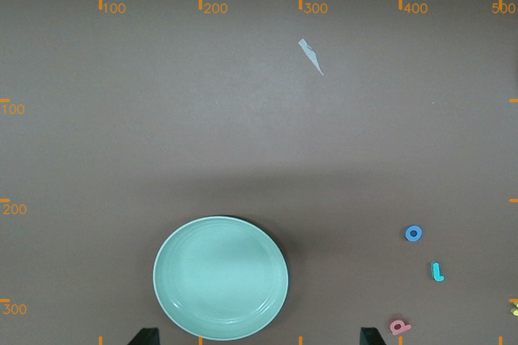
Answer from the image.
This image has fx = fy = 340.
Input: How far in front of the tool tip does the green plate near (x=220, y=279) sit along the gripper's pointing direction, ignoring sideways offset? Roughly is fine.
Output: Roughly 14 inches ahead of the tips.
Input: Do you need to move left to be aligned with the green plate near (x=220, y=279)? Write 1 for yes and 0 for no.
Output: 1
